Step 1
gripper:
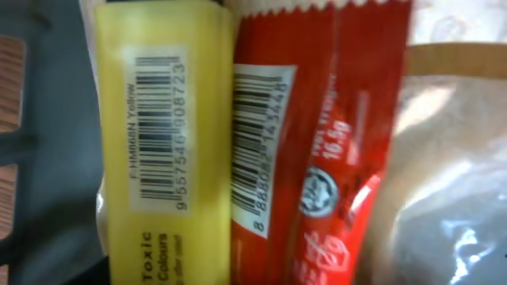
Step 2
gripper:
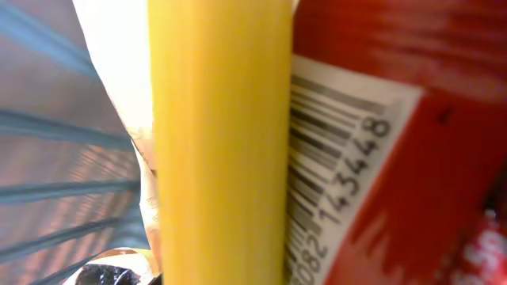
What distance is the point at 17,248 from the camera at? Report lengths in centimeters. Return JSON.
{"estimate_cm": 14.6}
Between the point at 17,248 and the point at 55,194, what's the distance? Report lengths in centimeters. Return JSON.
{"estimate_cm": 3.4}
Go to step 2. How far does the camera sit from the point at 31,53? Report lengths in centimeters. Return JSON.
{"estimate_cm": 11.2}
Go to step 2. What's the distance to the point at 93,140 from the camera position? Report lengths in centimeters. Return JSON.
{"estimate_cm": 16.6}
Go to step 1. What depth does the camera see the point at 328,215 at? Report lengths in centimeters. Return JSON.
{"estimate_cm": 5.5}
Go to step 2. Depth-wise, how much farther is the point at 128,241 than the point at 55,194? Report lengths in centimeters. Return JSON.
{"estimate_cm": 8.4}
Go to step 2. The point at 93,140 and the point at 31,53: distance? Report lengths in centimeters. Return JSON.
{"estimate_cm": 6.6}
